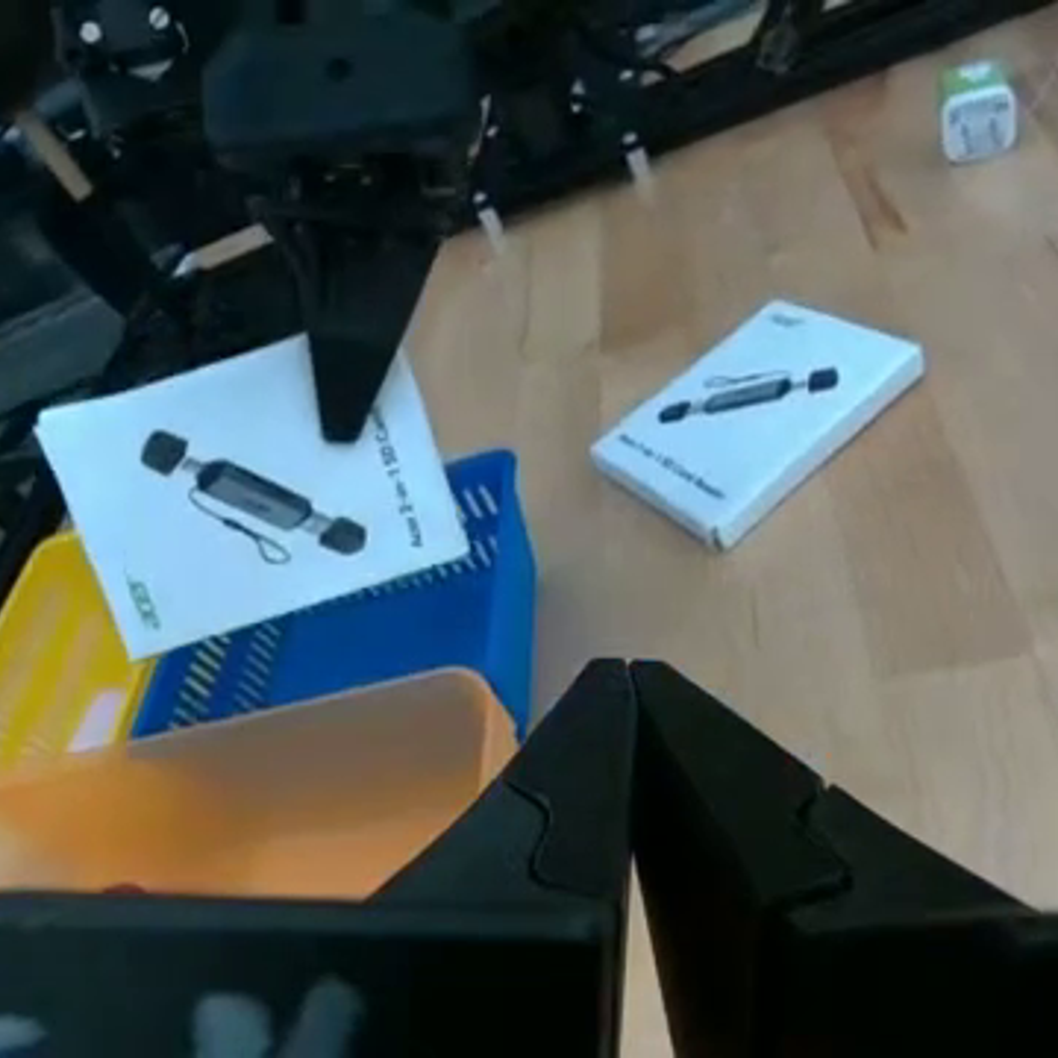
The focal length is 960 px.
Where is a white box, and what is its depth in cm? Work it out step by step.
Location: (780, 395)
Opposite edges: (652, 505), (853, 324)
Apparent span = √((853 − 652)² + (505 − 324)²) = 270 px
Physical span ≈ 11.9 cm
Depth = focal length × physical span ÷ apparent span = 960 × 11.9 ÷ 270 = 42.3 cm
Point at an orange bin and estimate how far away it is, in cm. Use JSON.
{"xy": [283, 803], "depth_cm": 34.9}
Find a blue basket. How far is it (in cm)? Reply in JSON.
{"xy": [439, 618], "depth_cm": 40.8}
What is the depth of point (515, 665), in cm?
34.2
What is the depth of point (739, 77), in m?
0.607
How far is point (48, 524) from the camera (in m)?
0.632
